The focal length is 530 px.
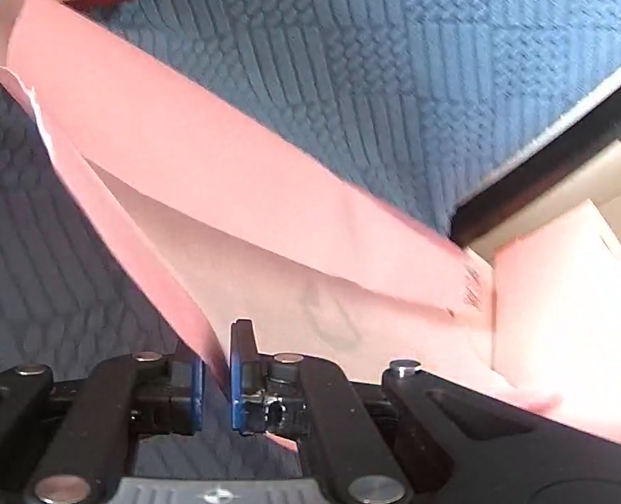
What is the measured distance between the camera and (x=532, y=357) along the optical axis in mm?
417

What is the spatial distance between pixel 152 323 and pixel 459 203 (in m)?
0.350

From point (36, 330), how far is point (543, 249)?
1.438ft

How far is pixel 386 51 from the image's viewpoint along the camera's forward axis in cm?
38.6

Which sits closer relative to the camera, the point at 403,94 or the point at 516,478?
the point at 516,478

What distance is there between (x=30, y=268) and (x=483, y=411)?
180 mm

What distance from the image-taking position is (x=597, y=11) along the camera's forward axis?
1.113 ft

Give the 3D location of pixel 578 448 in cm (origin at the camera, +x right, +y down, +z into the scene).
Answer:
(4.2, 3.0, 6.9)

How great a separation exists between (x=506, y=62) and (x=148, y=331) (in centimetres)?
34.0

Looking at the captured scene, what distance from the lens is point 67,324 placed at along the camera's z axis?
0.633ft

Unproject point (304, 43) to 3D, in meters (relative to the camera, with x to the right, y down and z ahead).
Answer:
(-0.001, -0.157, 0.374)

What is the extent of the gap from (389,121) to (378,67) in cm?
4.9

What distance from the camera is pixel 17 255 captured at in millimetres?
188

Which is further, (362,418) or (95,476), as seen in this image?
(362,418)

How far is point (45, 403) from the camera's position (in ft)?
0.270

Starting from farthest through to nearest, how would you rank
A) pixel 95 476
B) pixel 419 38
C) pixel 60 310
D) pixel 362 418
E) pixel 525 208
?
pixel 525 208
pixel 419 38
pixel 60 310
pixel 362 418
pixel 95 476

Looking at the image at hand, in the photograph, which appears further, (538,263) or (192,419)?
(538,263)

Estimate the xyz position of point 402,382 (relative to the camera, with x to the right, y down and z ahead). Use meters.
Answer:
(0.018, 0.025, 0.096)

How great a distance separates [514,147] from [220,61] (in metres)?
0.272

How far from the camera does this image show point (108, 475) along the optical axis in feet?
0.199

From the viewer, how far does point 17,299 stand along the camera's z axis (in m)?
0.181

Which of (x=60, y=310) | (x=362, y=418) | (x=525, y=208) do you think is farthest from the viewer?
(x=525, y=208)

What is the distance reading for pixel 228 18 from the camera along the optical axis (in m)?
0.345
